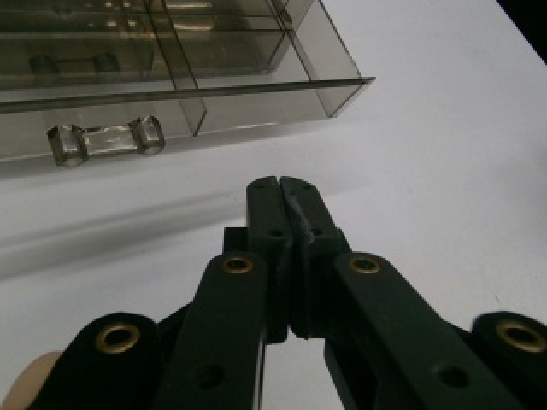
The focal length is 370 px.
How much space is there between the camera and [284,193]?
107 mm

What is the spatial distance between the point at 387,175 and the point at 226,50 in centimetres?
12.2

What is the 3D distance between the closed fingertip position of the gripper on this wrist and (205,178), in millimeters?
79

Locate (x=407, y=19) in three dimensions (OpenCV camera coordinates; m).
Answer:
(0.118, -0.164, 0.333)

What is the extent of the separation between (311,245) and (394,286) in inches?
0.79

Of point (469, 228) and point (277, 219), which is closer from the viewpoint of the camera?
point (277, 219)

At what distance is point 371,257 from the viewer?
0.260 ft

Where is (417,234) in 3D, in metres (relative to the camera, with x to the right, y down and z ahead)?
(0.085, 0.018, 0.224)

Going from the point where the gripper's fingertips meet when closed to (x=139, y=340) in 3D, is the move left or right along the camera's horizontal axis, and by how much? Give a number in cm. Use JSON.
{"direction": "left", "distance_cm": 2.5}

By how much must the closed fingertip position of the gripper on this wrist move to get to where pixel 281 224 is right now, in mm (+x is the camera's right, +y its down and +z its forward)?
(-2, -3, -25)

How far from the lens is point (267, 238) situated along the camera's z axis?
84 millimetres

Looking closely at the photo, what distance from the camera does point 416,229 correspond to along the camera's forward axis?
0.740 ft

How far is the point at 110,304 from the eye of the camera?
14.0cm

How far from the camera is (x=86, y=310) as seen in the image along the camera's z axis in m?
0.136

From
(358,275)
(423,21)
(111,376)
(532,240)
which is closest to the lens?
(111,376)

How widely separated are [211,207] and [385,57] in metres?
0.202

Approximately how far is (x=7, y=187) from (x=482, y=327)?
0.540 ft

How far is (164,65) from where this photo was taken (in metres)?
0.178

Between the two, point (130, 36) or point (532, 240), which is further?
point (532, 240)

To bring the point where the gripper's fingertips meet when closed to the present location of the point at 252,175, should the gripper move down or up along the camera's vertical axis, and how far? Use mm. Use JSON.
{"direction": "up", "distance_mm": 23}

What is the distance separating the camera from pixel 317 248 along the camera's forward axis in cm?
8.4

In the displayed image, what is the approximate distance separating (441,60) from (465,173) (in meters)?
0.118

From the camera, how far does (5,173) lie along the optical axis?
144 mm

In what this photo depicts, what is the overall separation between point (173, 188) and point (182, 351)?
126 mm

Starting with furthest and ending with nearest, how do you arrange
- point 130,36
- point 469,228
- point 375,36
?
1. point 375,36
2. point 469,228
3. point 130,36

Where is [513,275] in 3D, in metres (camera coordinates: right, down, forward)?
(0.153, 0.046, 0.245)

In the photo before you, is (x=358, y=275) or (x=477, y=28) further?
(x=477, y=28)
